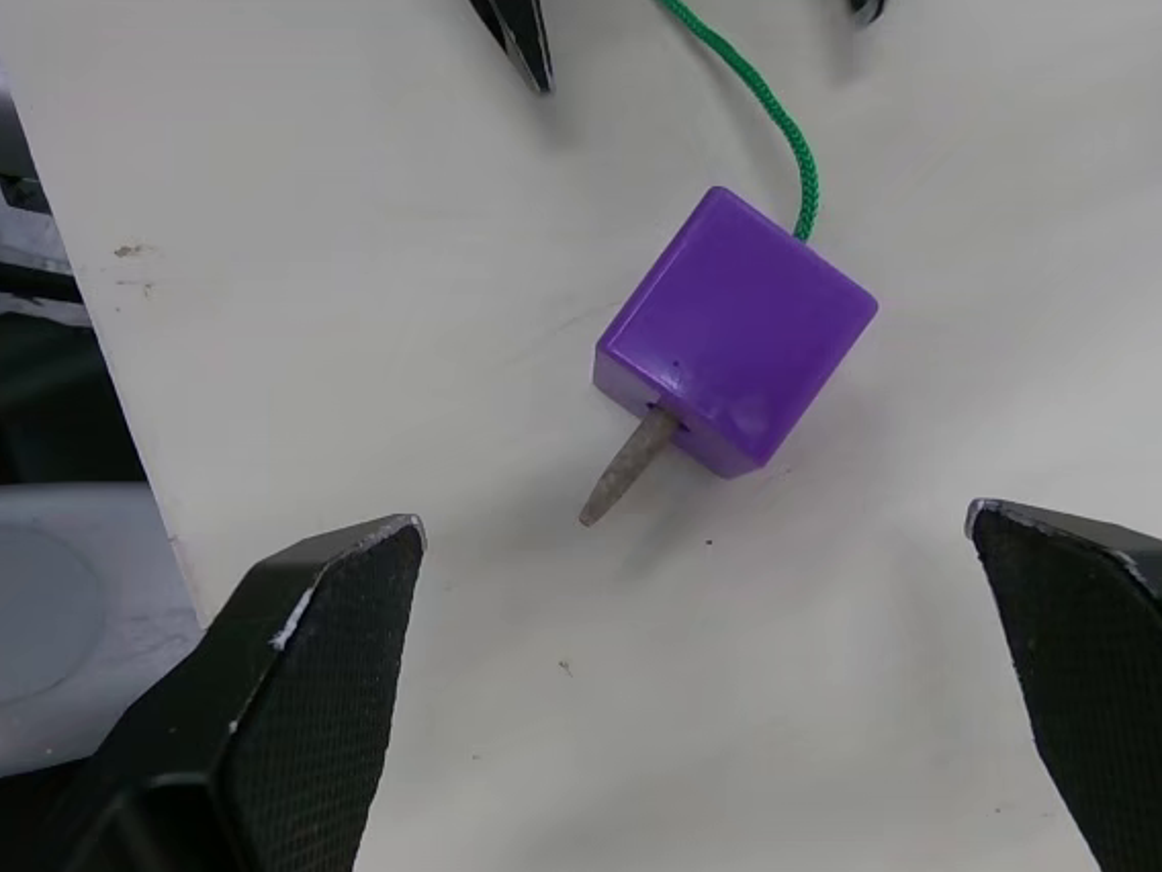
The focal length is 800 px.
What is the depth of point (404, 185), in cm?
13.7
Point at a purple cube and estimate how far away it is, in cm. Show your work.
Location: (737, 332)
Opposite edges: (673, 414), (799, 242)
Apparent size = sqrt((799 - 673)^2 + (414 - 242)^2) = 213 px
Actual size ≈ 3.0 cm
Depth = focal length * actual size / apparent size = 800 * 3.0 / 213 = 11.3 cm
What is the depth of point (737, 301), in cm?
11.1
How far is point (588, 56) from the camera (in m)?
0.140
